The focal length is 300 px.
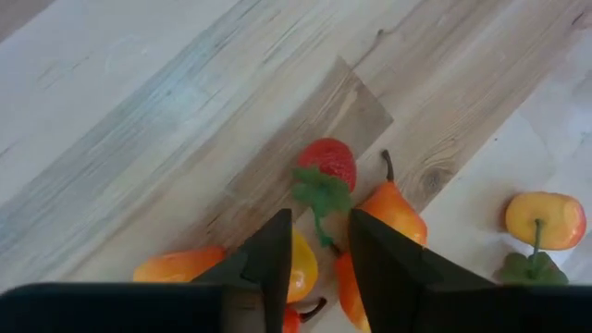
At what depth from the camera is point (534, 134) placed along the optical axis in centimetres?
16.5

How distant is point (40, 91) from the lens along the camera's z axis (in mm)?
117

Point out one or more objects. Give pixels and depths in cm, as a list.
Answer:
- yellow-orange fruit (307, 261): 11.9 cm
- strawberry (326, 164): 12.4 cm
- orange pear (394, 208): 12.5 cm

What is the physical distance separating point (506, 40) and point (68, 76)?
0.210m

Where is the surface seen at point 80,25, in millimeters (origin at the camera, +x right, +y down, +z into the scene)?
(-87, -58, 119)

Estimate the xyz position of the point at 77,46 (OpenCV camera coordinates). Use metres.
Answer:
(-0.089, -0.049, 0.119)

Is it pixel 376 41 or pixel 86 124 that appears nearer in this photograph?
pixel 86 124

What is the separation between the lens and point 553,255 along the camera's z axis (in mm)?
170

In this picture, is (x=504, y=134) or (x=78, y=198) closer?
(x=78, y=198)

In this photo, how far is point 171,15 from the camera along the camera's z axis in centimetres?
12.5

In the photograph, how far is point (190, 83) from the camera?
5.05 inches

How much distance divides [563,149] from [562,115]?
0.019 meters

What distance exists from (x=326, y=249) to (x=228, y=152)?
65 mm

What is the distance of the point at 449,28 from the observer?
0.498ft

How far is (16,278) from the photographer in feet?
0.388

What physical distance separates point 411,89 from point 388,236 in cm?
9.5

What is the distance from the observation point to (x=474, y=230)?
0.524 feet
